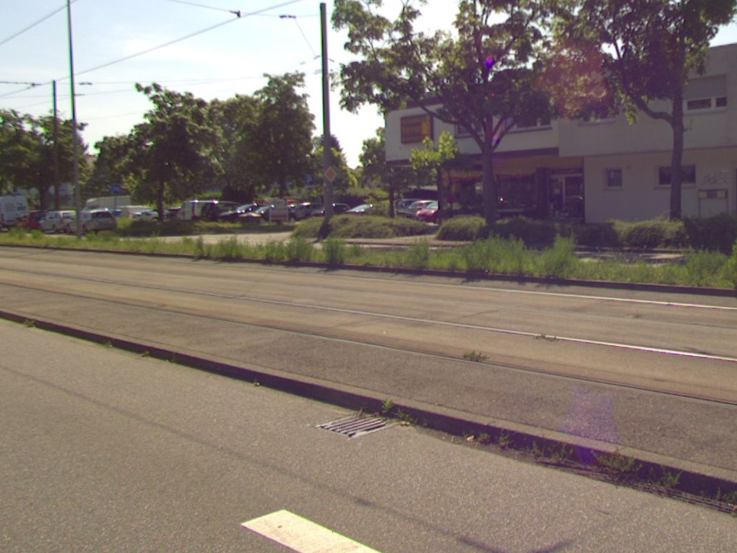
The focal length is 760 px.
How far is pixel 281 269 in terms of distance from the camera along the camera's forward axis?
18785 mm

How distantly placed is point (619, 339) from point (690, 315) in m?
1.98

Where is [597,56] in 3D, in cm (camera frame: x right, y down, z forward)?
(672, -628, 2134)

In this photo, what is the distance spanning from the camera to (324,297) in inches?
507

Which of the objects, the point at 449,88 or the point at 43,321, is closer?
the point at 43,321

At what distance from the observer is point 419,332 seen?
29.3 feet

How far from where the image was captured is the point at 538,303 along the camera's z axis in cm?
1100

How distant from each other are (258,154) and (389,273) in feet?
117

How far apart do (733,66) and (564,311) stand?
21444mm

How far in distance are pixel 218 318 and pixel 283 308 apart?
1.01m

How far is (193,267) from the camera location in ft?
68.8

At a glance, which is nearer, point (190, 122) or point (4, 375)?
point (4, 375)

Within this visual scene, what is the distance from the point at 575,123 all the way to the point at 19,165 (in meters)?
47.3

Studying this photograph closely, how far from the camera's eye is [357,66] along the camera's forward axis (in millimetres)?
26504

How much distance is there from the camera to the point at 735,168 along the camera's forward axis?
95.2 ft

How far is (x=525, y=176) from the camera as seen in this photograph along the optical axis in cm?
3745

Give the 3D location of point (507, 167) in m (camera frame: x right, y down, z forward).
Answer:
(7.14, -5.40, 38.24)

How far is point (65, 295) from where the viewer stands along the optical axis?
15237mm

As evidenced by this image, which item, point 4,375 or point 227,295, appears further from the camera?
point 227,295

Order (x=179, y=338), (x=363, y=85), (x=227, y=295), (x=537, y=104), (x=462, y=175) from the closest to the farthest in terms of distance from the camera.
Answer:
(x=179, y=338) < (x=227, y=295) < (x=537, y=104) < (x=363, y=85) < (x=462, y=175)

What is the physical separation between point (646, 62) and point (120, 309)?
1616cm

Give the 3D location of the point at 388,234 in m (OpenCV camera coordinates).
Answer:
(0.88, -1.65, 31.45)

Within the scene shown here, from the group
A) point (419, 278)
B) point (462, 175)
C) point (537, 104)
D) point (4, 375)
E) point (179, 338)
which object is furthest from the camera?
point (462, 175)
